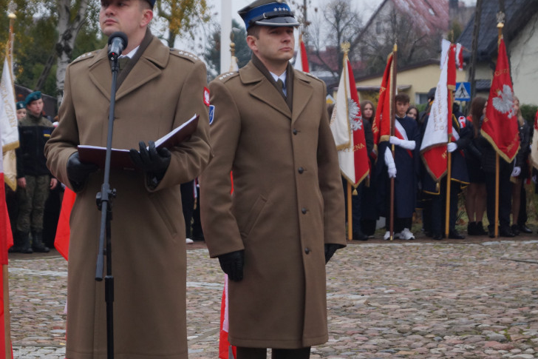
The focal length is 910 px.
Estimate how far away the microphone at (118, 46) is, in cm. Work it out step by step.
Opposite edges: (116, 31), (116, 58)
Actual size across the line of sight ≈ 10.9 cm
Size in the image = 58 − 31 = 27 px
Depth = focal length × actual size ÷ size in the image = 910 × 10.9 ÷ 27 = 367.4 cm
